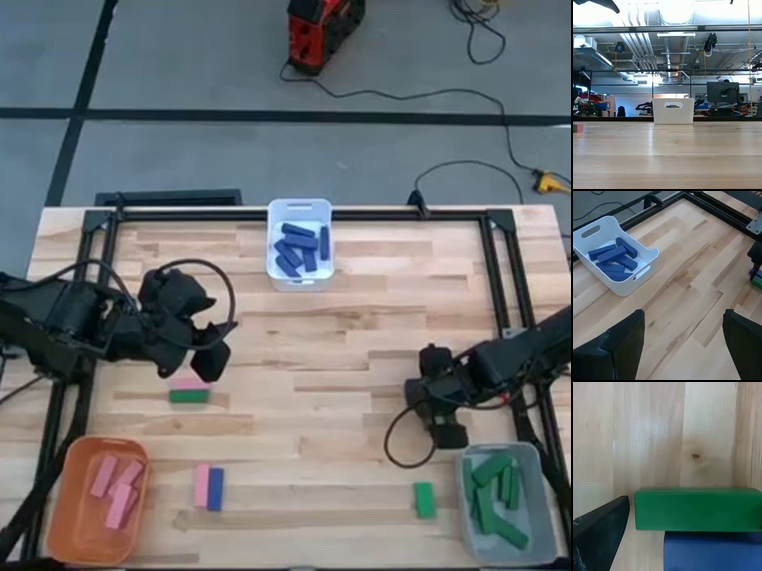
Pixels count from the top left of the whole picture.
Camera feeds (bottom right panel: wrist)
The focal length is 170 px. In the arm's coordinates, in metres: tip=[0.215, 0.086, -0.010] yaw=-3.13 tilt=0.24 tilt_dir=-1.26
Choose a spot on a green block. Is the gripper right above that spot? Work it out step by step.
Green block: at (698, 509)
Where the gripper would land: (696, 504)
Offset right in the picture ≈ 0.001 m
Offset up in the picture ≈ 0.001 m
Picture right, in the arm's axes = (cos(yaw), sin(yaw)) = (cos(-3.13), sin(-3.13)) = (-1.000, -0.012)
Picture up, in the arm's axes = (-sin(yaw), cos(yaw)) = (0.012, -1.000)
Move = offset right × picture right + offset up × picture up = 0.001 × (-1.000, -0.012) + 0.001 × (0.012, -1.000) = (-0.001, -0.001) m
Target = tip + move = (0.215, 0.086) + (-0.001, -0.001) = (0.214, 0.085) m
Length of the move = √((-0.001)² + (-0.001)²) = 0.001 m
Lined up (within 0.02 m)? 0.001 < 0.02, so yes
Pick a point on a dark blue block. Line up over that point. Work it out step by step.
Dark blue block: at (719, 551)
Where the gripper would land: (696, 504)
Offset right in the picture ≈ 0.013 m
Offset up in the picture ≈ -0.024 m
Picture right, in the arm's axes = (cos(yaw), sin(yaw)) = (cos(-3.13), sin(-3.13)) = (-1.000, -0.012)
Picture up, in the arm's axes = (-sin(yaw), cos(yaw)) = (0.012, -1.000)
Move = offset right × picture right + offset up × picture up = 0.013 × (-1.000, -0.012) + (-0.024) × (0.012, -1.000) = (-0.013, 0.024) m
Target = tip + move = (0.215, 0.086) + (-0.013, 0.024) = (0.202, 0.110) m
Length of the move = √((-0.013)² + 0.024²) = 0.027 m
Lined up before the move (within 0.02 m)? 0.027 ≥ 0.02, so no
